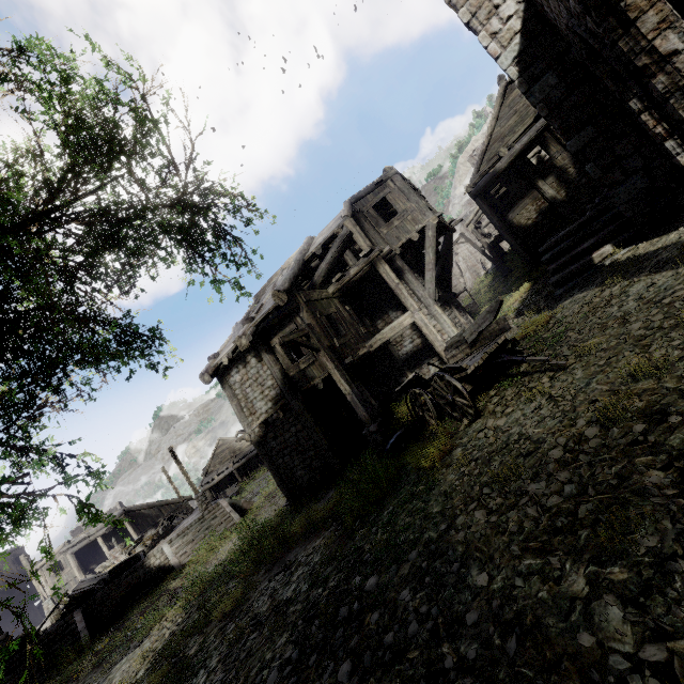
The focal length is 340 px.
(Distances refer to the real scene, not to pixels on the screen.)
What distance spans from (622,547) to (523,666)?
1.09 meters

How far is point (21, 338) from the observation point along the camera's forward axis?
11.2 feet

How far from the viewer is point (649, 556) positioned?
2.38 m

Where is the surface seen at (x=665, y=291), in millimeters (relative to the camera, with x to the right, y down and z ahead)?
(5162, -811, 5461)

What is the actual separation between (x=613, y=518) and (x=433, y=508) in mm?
2764

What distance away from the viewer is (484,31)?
353 inches

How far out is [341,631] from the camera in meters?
4.06

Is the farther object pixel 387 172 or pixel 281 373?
pixel 387 172

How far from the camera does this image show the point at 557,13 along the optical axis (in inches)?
258

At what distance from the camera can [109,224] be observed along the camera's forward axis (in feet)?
11.0

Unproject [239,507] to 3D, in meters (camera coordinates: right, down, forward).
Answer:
(-6.64, 10.74, 22.23)

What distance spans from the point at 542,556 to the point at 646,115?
8.11 m

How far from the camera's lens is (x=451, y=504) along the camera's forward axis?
187 inches

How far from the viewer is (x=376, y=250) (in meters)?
12.8

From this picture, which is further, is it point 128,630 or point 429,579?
point 128,630

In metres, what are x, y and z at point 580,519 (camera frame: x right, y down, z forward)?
(2.11, 1.57, 3.02)

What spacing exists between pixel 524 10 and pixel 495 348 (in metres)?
8.47

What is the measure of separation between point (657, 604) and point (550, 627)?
0.70 m

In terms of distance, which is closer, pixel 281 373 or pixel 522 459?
pixel 522 459

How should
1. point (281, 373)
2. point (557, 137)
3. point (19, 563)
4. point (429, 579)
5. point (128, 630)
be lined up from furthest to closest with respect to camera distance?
point (19, 563), point (557, 137), point (128, 630), point (281, 373), point (429, 579)

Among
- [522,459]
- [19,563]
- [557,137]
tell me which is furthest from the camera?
[19,563]

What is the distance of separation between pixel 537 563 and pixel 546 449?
64.3 inches

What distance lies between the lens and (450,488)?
203 inches
